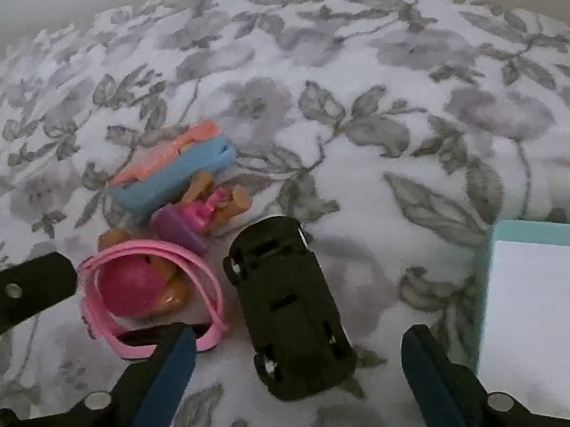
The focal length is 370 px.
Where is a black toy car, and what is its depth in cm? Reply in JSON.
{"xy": [289, 309], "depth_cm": 13.3}
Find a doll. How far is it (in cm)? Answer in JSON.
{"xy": [146, 288], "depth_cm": 15.0}
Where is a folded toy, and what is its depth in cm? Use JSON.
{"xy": [176, 169], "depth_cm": 18.0}
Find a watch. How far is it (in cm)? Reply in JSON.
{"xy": [217, 300], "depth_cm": 15.1}
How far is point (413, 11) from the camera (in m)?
0.256
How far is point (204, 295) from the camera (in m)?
0.147
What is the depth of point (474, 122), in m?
0.188
